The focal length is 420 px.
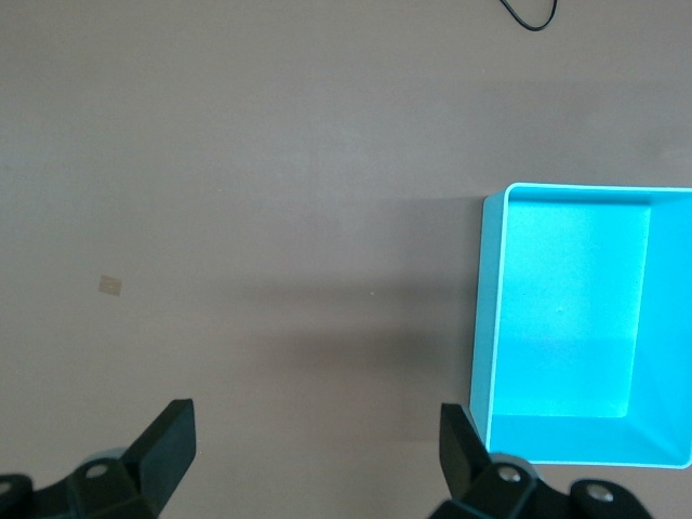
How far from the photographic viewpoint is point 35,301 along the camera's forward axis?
56.5cm

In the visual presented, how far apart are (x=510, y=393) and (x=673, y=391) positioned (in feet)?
0.611

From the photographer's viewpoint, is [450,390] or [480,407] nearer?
[480,407]

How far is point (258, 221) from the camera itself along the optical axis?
1.809ft

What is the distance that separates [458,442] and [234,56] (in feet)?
1.786

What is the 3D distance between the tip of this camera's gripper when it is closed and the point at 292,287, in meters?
0.403

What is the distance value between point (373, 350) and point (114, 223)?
0.387 meters

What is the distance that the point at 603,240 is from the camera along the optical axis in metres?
0.549

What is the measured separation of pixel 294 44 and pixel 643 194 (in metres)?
0.448

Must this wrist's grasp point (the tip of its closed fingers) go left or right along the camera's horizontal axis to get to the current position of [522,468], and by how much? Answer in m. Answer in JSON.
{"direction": "right", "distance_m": 0.056}

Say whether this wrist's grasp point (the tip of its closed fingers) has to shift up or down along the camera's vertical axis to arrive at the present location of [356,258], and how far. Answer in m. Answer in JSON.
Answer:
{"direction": "up", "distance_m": 0.063}

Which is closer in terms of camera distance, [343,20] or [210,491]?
[343,20]

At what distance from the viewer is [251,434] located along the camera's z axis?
583 millimetres

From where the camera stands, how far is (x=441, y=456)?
0.475 feet

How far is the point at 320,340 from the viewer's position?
1.864 ft

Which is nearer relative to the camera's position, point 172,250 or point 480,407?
point 480,407

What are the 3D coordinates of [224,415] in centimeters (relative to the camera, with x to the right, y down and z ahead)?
(-17.3, 21.5, 58.0)

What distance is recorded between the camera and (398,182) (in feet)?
1.787

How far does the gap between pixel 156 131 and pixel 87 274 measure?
0.214 metres

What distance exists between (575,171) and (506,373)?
0.932 ft

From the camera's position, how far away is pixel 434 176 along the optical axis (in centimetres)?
54.4

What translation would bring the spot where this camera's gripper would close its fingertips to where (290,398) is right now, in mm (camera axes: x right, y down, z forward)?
(-70, 130, 414)

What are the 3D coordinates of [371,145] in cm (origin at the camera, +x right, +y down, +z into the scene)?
(2.9, -14.9, 54.0)

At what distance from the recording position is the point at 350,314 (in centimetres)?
56.4

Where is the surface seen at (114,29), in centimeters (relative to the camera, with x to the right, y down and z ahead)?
(-29.8, -29.4, 52.6)
